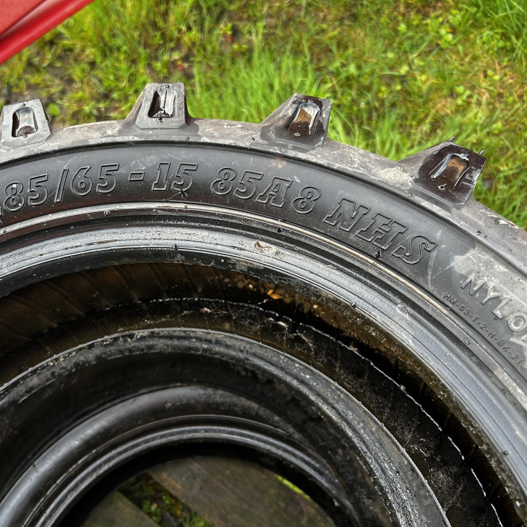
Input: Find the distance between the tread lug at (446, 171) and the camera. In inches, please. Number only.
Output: 14
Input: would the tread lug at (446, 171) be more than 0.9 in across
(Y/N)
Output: Y.
